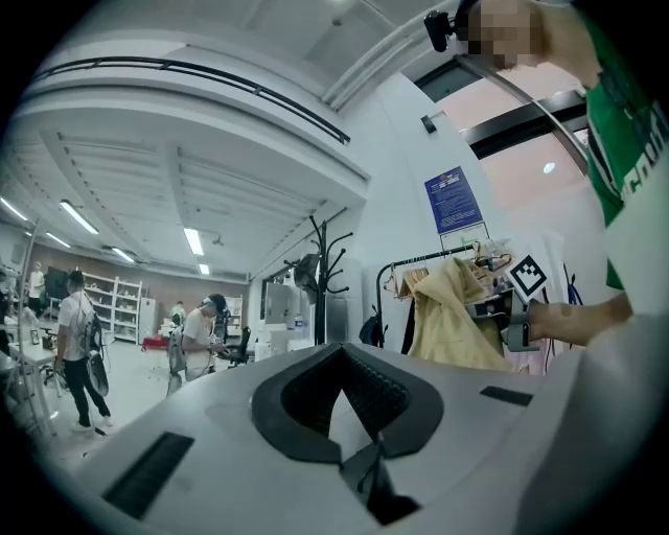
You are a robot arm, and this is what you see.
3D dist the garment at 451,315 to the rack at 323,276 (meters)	0.61
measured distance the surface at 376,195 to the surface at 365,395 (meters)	1.63
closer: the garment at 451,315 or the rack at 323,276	garment
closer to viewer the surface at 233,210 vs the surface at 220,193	surface at 220,193
